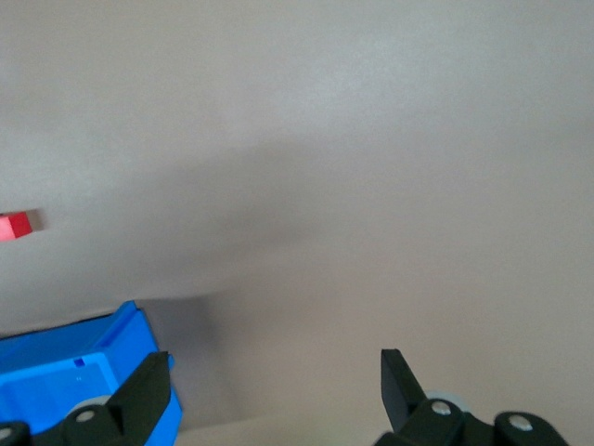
Prompt: How far forward until the jaws are level with the blue bin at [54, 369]?
Response: About 281 mm.

Prompt: In the wrist image, what vertical offset does the blue bin have from the end effector's pointing axis?
Response: 160 mm down.

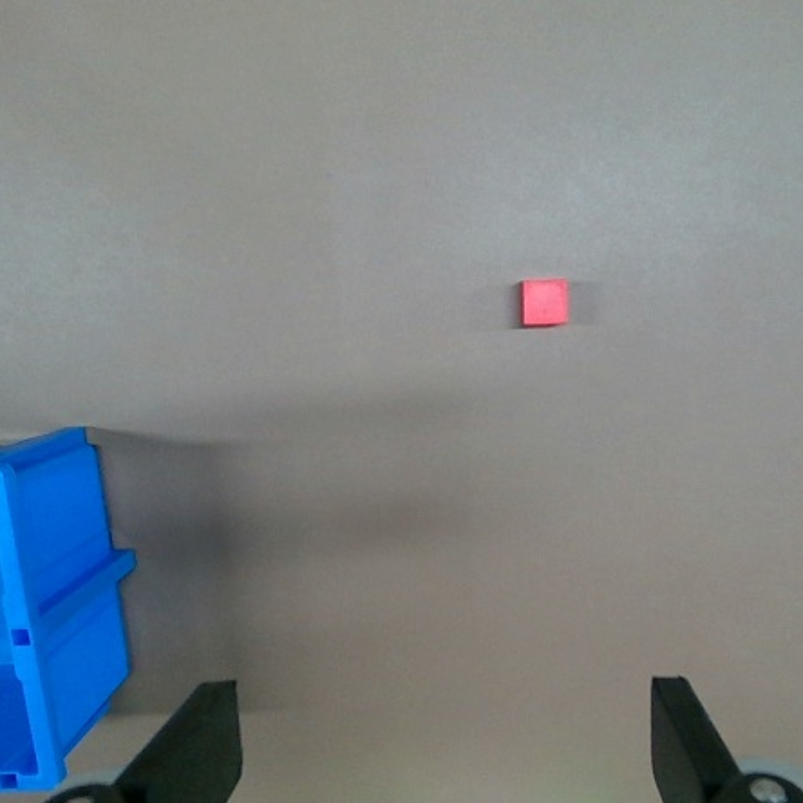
Prompt: How far forward until the jaws are level with the blue bin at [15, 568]?
Response: About 312 mm.

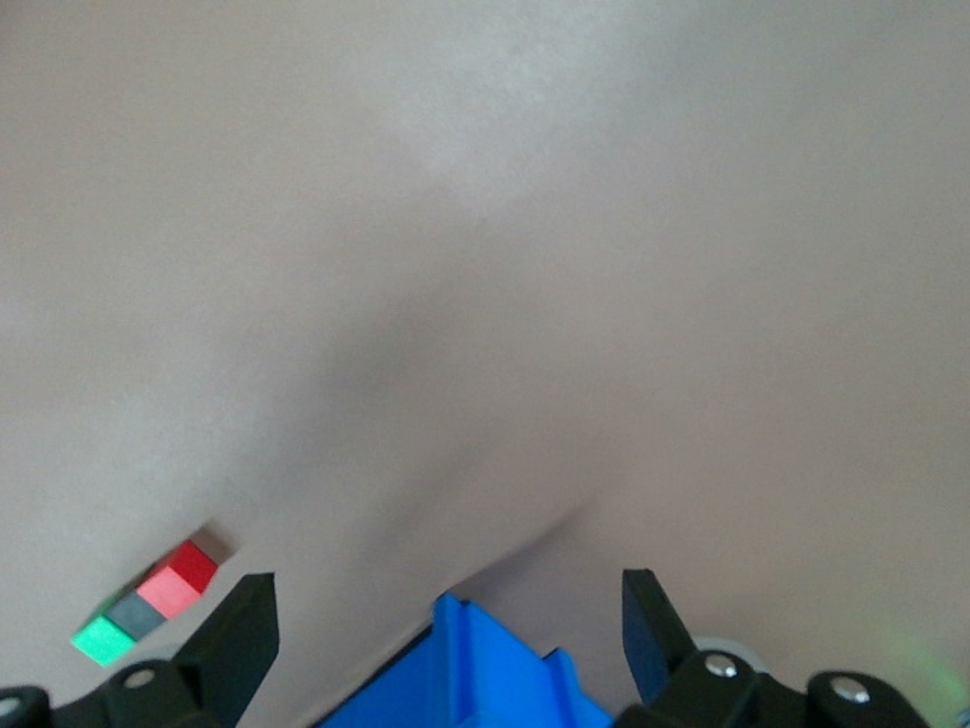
Prompt: How far forward until the jaws are level with the red cube at [179, 577]?
Response: About 262 mm.

